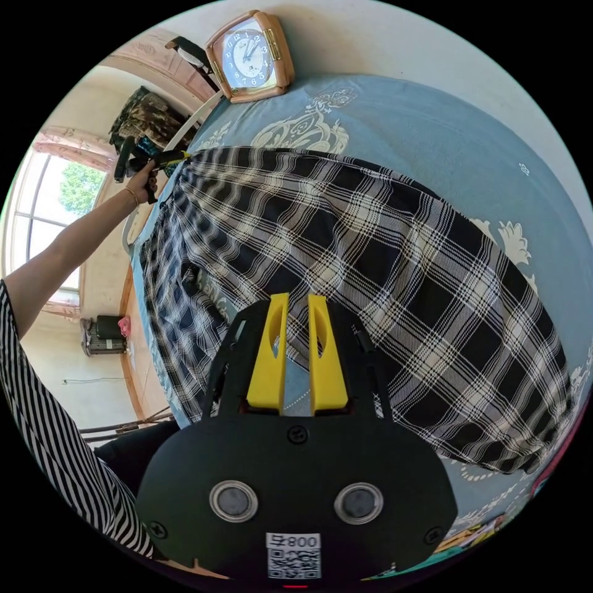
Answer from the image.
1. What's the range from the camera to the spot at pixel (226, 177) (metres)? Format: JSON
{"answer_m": 0.283}
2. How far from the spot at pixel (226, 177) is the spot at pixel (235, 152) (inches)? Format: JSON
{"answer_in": 2.6}
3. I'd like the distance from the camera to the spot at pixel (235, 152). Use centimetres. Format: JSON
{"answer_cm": 27.3}
